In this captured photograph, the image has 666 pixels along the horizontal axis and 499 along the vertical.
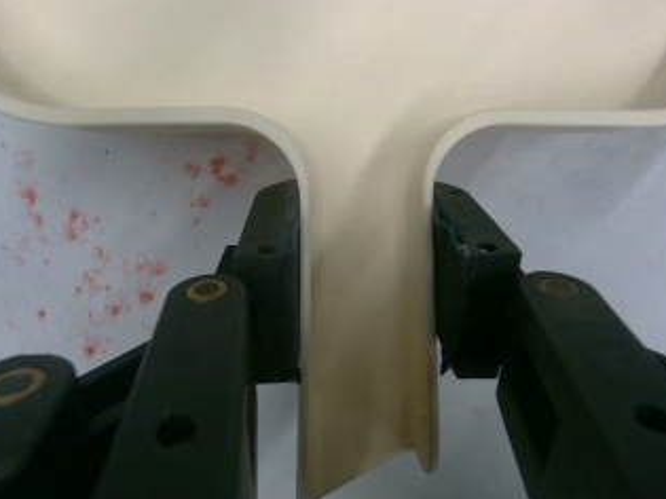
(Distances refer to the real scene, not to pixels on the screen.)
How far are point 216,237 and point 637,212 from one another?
12.1 centimetres

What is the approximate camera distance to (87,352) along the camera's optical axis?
0.135 meters

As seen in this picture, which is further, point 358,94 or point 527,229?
point 527,229

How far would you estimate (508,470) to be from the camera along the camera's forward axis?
148 millimetres

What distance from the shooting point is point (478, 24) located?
0.354 ft

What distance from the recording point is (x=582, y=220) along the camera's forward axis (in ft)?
0.434

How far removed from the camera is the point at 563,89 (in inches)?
4.32

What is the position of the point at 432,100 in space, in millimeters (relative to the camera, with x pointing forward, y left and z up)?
(109, -24, 36)

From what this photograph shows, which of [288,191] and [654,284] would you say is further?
[654,284]

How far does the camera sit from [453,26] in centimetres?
10.8

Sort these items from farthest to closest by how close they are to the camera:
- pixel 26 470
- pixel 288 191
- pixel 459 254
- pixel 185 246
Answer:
pixel 185 246
pixel 288 191
pixel 459 254
pixel 26 470

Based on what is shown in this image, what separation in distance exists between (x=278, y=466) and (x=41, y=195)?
105 millimetres

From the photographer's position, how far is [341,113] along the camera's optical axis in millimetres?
109

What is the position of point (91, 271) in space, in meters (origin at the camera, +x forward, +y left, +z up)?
(0.129, 0.068, -0.006)

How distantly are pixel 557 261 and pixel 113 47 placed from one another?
13.1 cm

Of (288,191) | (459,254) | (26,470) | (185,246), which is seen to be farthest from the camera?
(185,246)

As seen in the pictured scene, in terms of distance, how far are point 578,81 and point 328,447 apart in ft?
0.343

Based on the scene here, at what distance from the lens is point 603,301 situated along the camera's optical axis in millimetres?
69

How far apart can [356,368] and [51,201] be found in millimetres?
93

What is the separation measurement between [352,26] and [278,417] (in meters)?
0.110

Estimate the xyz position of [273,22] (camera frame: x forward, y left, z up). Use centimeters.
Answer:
(10.7, 1.4, 5.3)

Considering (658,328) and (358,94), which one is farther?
(658,328)

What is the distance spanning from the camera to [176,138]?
0.120m
